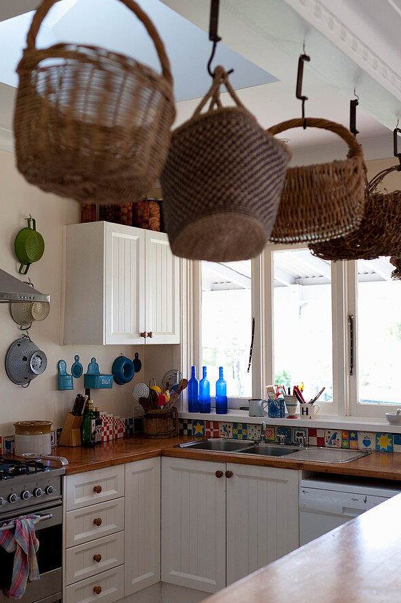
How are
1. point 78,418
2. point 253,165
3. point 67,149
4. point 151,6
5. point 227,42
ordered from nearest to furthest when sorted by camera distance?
point 67,149 < point 253,165 < point 227,42 < point 151,6 < point 78,418

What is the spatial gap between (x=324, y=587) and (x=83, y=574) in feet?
6.80

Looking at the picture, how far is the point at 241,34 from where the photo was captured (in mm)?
2234

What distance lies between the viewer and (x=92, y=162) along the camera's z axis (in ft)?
3.36

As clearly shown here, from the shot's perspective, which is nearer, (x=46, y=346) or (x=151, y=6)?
(x=151, y=6)

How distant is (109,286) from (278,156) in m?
2.75

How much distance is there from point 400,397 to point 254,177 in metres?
3.03

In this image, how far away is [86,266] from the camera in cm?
406

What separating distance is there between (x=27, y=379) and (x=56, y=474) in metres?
0.80

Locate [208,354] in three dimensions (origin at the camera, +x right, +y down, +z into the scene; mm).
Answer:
(61, 382, 4731)

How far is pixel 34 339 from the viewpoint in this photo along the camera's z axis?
395 centimetres

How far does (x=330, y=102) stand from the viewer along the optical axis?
3299 millimetres

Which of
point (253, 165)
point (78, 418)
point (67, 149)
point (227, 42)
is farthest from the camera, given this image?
point (78, 418)

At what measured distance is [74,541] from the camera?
3324 mm

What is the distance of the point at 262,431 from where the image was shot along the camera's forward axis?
4.15m

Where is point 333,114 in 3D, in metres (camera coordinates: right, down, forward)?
(0.71, -0.99, 3.49)

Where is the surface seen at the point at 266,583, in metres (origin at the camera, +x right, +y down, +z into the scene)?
(0.17, 0.72, 1.67)

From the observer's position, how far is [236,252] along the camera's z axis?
55.6 inches

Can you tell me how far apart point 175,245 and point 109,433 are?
3125mm

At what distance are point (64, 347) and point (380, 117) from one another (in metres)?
2.36

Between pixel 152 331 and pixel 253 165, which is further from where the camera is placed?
pixel 152 331

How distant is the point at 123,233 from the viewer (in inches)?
164
